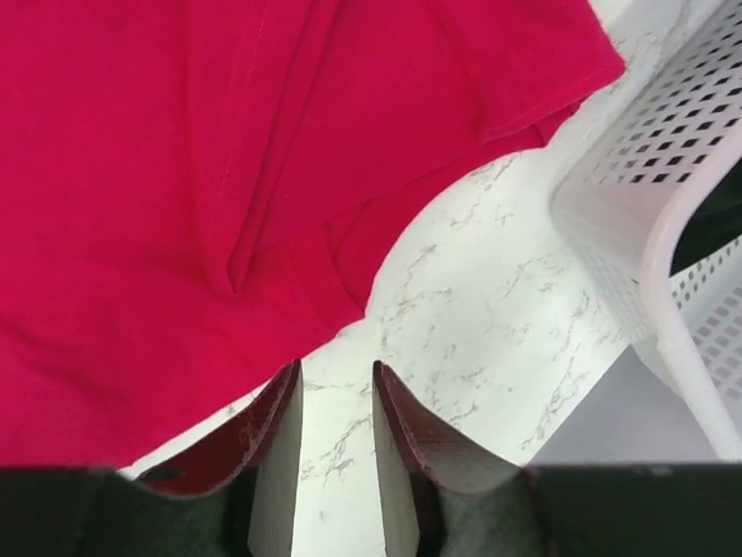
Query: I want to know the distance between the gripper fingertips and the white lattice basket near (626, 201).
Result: Close to 17.8 centimeters.
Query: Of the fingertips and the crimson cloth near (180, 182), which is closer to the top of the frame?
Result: The crimson cloth near (180, 182) is closer to the top edge than the fingertips.
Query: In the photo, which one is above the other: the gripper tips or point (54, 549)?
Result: The gripper tips appear above point (54, 549) in the photo.
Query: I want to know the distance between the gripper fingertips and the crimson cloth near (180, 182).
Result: Close to 12.9 centimeters.
